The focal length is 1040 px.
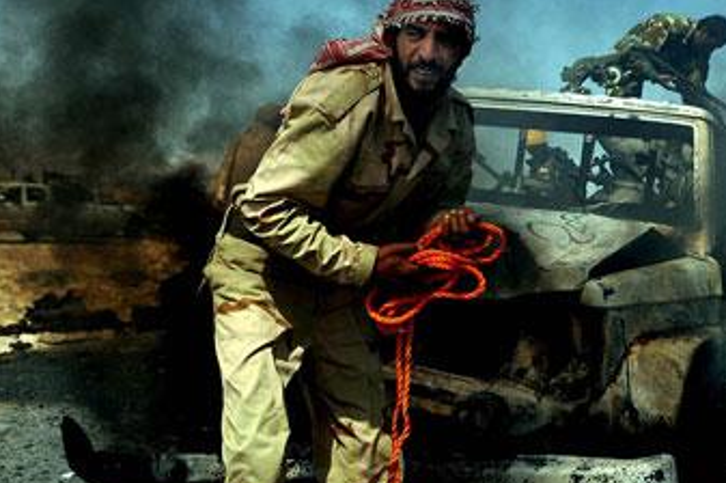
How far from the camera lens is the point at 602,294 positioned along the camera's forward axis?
3119mm

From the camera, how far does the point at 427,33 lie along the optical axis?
9.04 ft

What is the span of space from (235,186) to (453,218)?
669 mm

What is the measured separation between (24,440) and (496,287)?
323 centimetres

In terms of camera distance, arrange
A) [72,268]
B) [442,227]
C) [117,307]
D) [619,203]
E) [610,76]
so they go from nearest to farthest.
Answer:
1. [442,227]
2. [619,203]
3. [610,76]
4. [117,307]
5. [72,268]

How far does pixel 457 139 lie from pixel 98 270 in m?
12.5

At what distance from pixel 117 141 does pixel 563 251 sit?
963 centimetres

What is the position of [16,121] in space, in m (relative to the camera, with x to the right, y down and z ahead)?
(-3.75, -1.30, 11.71)

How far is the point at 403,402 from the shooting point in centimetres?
289

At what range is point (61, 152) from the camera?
12430 millimetres

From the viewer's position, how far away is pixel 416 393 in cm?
313

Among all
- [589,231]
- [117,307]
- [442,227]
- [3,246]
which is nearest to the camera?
[442,227]

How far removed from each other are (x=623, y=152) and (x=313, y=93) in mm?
2517

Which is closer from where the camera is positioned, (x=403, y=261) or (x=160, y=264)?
(x=403, y=261)

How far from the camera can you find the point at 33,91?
11569 millimetres

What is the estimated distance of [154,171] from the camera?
12587 mm

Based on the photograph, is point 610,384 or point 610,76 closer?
point 610,384

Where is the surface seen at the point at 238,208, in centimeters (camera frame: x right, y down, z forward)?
(-34, -9, 287)

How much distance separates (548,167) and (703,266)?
75.5 inches

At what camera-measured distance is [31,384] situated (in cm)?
686

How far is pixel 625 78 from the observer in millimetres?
7247

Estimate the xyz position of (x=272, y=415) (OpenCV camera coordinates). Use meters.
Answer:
(-0.23, 0.44, 2.67)

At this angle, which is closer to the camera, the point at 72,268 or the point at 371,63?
the point at 371,63
